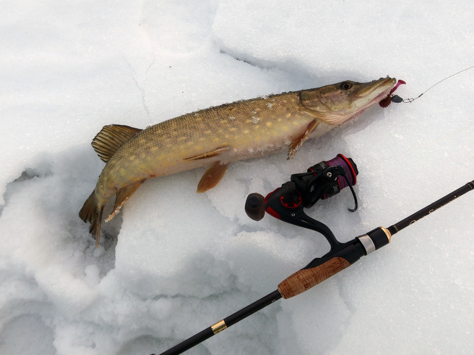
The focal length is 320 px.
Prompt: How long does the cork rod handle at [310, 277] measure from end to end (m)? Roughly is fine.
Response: approximately 0.09 m

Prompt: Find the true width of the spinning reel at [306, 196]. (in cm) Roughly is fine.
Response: approximately 11 cm

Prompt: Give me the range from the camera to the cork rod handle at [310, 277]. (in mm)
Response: approximately 373 mm

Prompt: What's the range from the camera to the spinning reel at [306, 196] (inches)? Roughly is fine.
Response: approximately 16 in

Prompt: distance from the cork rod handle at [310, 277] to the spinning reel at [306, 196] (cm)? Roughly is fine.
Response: approximately 10 cm

